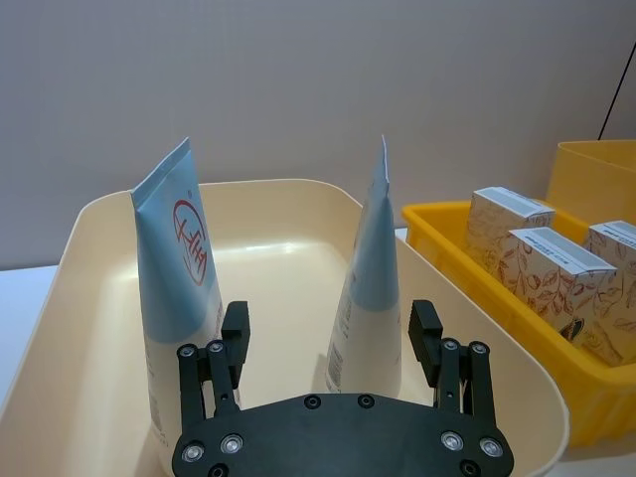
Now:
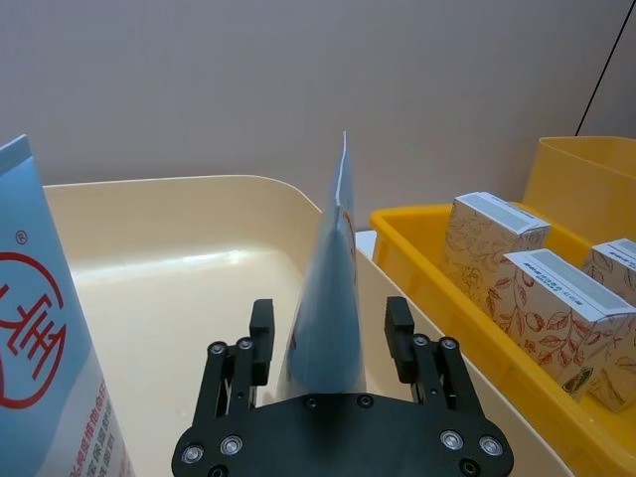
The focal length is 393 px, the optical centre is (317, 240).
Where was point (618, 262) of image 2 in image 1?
[610, 238]
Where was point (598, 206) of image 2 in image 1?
[612, 200]
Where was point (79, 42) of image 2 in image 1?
[176, 79]
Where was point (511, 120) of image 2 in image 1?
[531, 128]
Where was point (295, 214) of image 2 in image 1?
[339, 210]
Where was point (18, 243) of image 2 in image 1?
[188, 196]
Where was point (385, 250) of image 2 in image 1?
[415, 238]
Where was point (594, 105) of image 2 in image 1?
[614, 111]
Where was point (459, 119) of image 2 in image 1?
[482, 128]
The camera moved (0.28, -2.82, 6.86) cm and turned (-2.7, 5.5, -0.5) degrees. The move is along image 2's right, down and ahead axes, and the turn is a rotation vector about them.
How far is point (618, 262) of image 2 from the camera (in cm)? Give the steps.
In image 1: (610, 238)
Lens distortion: small
With the camera's turn undone = (610, 238) rotated by (2.7, -5.5, 0.5) degrees = (555, 222)
Disparity in x = 555 - 618 = -63 px
Pixels from centre = 555 - 317 = 238 px
Depth = (focal length · move right - pixels from centre · move ahead) / disparity = (393 · 0.28 - 238 · 6.86) / (-63) = (110.04 - 1632.68) / (-63) = -1522.64 / (-63) = 24.2 cm
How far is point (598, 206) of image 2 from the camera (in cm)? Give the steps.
In image 1: (612, 200)
Lens distortion: small
With the camera's turn undone = (612, 200) rotated by (2.7, -5.5, 0.5) degrees = (559, 187)
Disparity in x = 559 - 598 = -39 px
Pixels from centre = 559 - 317 = 242 px
Depth = (focal length · move right - pixels from centre · move ahead) / disparity = (393 · 0.28 - 242 · 6.86) / (-39) = (110.04 - 1660.12) / (-39) = -1550.08 / (-39) = 39.7 cm
